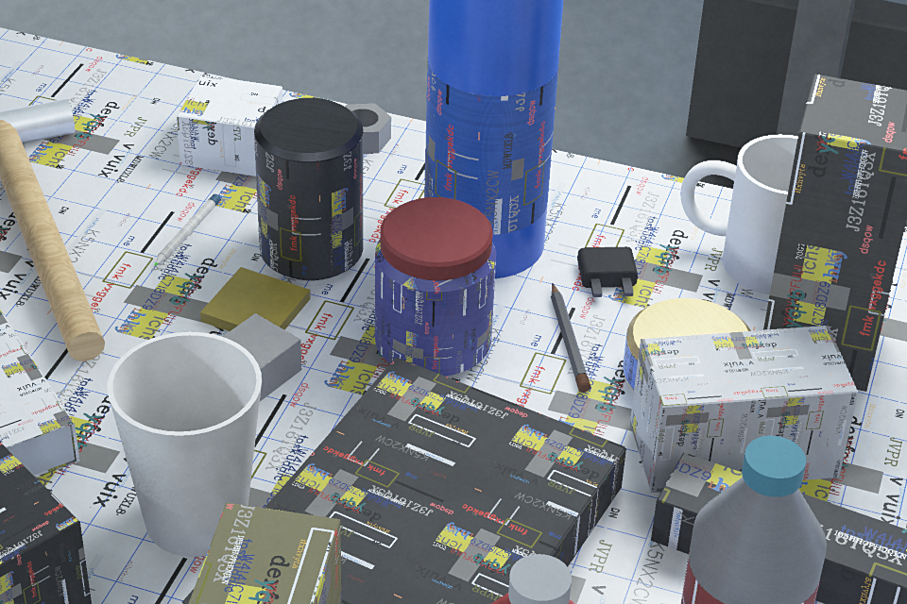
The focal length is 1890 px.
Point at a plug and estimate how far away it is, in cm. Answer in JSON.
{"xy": [607, 269], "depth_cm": 132.3}
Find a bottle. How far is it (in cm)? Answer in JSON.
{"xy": [758, 535], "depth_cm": 93.8}
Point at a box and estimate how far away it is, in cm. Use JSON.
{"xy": [223, 124], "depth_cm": 139.3}
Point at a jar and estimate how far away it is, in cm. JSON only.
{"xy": [435, 285], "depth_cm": 119.8}
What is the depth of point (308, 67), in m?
3.15
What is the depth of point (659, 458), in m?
1.16
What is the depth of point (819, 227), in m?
1.18
